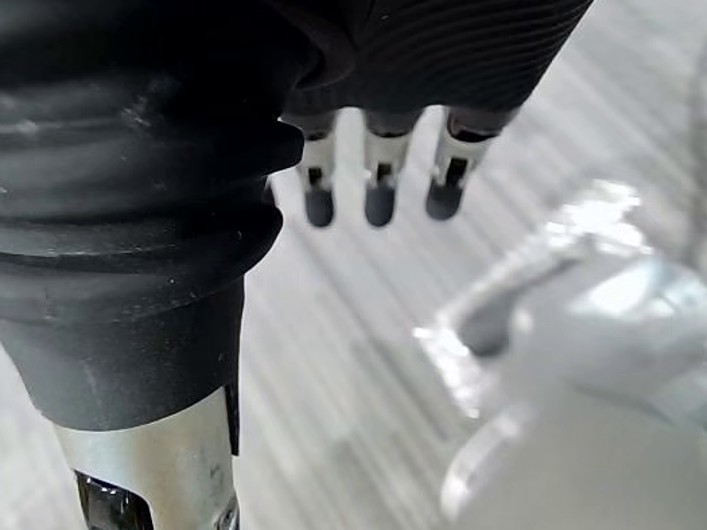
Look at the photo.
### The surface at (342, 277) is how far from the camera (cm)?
58.4

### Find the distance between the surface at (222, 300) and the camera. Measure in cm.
7.3

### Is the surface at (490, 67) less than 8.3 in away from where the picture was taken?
Yes

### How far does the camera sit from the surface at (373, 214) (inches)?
8.1

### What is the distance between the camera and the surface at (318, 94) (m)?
0.091

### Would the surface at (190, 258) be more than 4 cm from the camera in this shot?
Yes

